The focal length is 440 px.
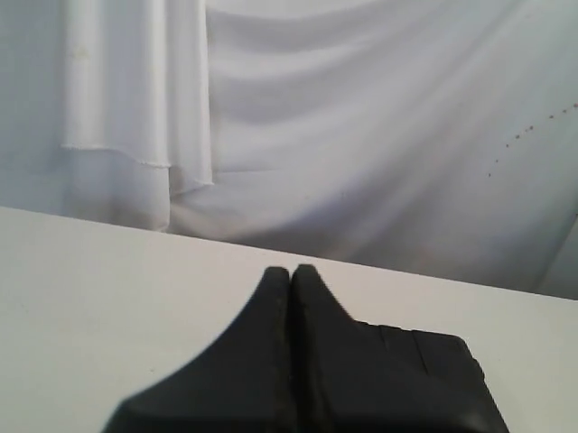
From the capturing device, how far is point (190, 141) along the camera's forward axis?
0.901 meters

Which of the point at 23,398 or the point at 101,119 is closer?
the point at 23,398

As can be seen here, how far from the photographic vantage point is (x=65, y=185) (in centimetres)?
93.9

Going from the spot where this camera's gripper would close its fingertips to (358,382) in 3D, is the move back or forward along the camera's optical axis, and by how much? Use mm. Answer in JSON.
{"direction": "back", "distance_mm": 56}

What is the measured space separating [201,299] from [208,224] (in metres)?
0.410

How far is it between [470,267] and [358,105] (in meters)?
0.434

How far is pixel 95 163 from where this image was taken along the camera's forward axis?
912 mm

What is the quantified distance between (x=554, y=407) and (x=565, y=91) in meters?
0.565

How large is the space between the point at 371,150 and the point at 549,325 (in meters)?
0.418

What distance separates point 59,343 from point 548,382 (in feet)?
1.879

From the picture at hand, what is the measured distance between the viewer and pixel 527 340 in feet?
2.016

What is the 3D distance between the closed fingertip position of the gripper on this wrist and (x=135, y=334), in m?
0.460

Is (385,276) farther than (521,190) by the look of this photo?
No

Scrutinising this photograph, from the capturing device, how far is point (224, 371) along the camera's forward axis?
0.067 m

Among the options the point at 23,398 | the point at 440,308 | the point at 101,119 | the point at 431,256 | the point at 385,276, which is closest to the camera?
the point at 23,398

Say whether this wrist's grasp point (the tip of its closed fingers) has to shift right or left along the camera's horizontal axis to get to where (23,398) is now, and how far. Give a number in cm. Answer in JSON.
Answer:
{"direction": "left", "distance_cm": 25.1}

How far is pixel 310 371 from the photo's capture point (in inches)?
2.80

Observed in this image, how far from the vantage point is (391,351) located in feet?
1.544

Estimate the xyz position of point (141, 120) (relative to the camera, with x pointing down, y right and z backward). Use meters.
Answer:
(-0.145, -0.279, -0.852)

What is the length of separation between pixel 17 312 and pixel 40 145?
1.575 feet

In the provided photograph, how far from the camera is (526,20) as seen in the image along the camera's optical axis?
30.25 inches

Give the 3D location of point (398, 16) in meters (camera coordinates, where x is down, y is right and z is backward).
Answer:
(-0.315, 0.195, -0.784)

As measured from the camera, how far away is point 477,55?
798 millimetres

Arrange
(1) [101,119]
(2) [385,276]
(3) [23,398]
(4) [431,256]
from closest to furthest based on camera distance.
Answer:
(3) [23,398], (2) [385,276], (1) [101,119], (4) [431,256]

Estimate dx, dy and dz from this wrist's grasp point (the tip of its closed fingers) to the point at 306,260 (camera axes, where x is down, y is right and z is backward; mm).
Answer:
(74, 30, -614)

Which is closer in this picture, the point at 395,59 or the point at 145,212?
the point at 395,59

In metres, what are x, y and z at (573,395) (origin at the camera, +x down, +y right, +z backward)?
(0.235, 0.337, -0.527)
